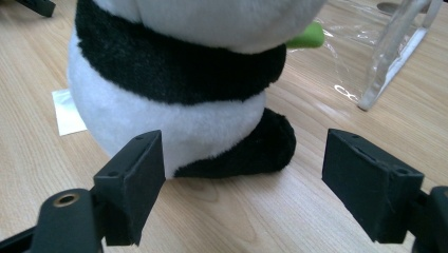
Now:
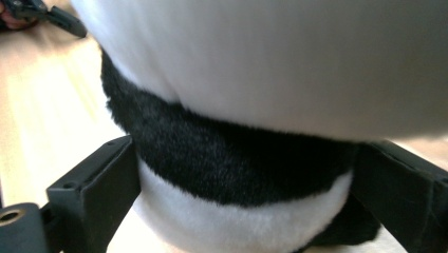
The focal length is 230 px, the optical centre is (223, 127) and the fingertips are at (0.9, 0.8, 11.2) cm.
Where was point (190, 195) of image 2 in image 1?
[147, 99]
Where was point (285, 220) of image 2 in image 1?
[212, 118]
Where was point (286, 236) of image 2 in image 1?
[215, 132]
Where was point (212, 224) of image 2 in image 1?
[163, 121]
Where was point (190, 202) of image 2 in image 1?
[147, 106]
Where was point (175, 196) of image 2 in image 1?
[136, 102]
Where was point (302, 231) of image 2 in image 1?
[225, 129]
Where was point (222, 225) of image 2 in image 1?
[169, 121]
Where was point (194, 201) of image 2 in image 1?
[150, 104]
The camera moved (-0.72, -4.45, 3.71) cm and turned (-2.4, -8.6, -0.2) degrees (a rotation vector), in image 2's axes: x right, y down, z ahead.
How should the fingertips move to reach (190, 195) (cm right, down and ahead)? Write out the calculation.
Same point in image 1: (147, 99)
Lens distortion: small
With the camera's turn undone = (147, 99) rotated by (2.4, 8.6, 0.2) degrees = (184, 90)
Parallax in y = 90 - 195 = -105 px
Pixels from centre = 90 - 127 = -37 px
Depth = (focal length × move down - pixels from centre × move ahead) / parallax = (230 × (-4.45) - (-37) × 3.71) / (-105) = (-1023.5 - (-137.27)) / (-105) = -886.23 / (-105) = 8.4 cm
Right of the camera = (x - centre x) × depth / focal length = (190 - 223) × 8.4 / 230 = -1.2 cm
Down from the camera = (y - centre y) × depth / focal length = (195 - 127) × 8.4 / 230 = 2.5 cm
Offset = (right, down, depth) - fingertips = (-1.2, 2.5, 8.4) - (0.9, 0.8, 11.2) = (-2.1, 1.7, -2.8) cm
Would the fingertips close on that exact spot? maybe
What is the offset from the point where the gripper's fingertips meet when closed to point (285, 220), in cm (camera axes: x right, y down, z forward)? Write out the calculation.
Same point in image 1: (212, 118)
Lens distortion: small
With the camera's turn undone = (212, 118) rotated by (2.4, 8.6, 0.2) degrees = (247, 108)
Parallax in y = 108 - 220 = -112 px
Pixels from centre = 108 - 127 = -19 px
Depth = (focal length × move down - pixels from centre × move ahead) / parallax = (230 × (-4.45) - (-19) × 3.71) / (-112) = (-1023.5 - (-70.49)) / (-112) = -953.01 / (-112) = 8.5 cm
Right of the camera = (x - centre x) × depth / focal length = (285 - 223) × 8.5 / 230 = 2.3 cm
Down from the camera = (y - centre y) × depth / focal length = (220 - 127) × 8.5 / 230 = 3.4 cm
Offset = (right, down, depth) - fingertips = (2.3, 3.4, 8.5) - (0.9, 0.8, 11.2) = (1.4, 2.6, -2.7) cm
Would the fingertips close on that exact spot? maybe
